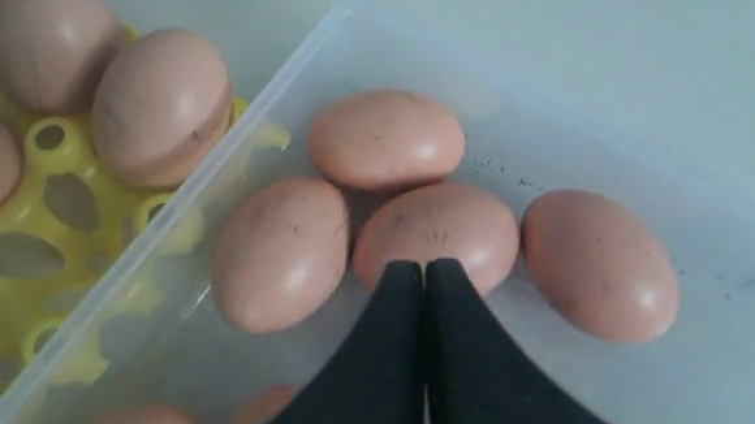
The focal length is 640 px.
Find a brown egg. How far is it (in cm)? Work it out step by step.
Location: (596, 264)
Endpoints: (557, 309), (642, 224)
Span in pixels = sqrt((642 - 557)^2 + (309 - 224)^2) = 120 px
True span: about 4.0 cm
Distance = focal length * true span / span in pixels = 640 * 4.0 / 120 = 21.3 cm
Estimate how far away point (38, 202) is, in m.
0.228
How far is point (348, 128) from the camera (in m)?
0.225
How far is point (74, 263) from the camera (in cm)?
22.9
